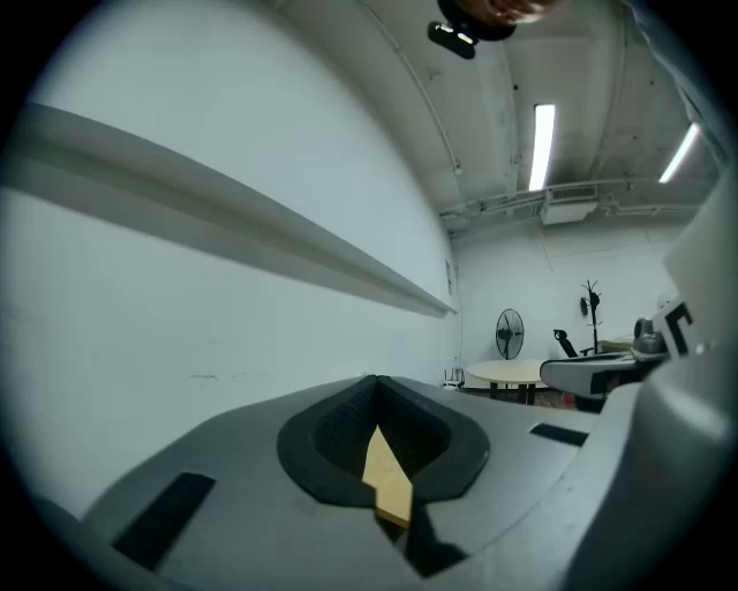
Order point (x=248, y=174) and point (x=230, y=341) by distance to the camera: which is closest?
It's point (x=248, y=174).
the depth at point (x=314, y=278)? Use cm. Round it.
It's 70 cm away.
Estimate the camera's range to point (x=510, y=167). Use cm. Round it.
About 170 cm from the camera.
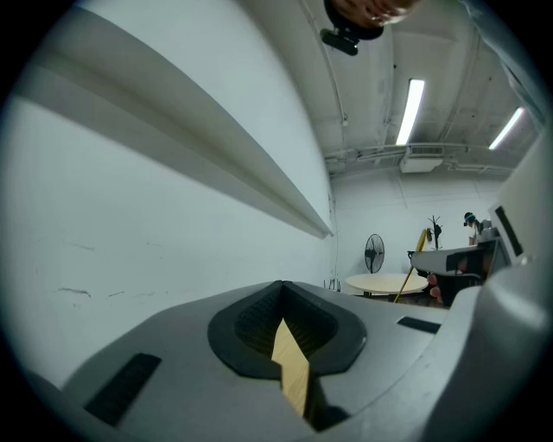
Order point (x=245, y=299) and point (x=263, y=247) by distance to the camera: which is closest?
It's point (x=245, y=299).
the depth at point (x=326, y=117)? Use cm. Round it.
It's 167 cm away.
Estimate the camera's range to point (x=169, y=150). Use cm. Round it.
About 28 cm from the camera.
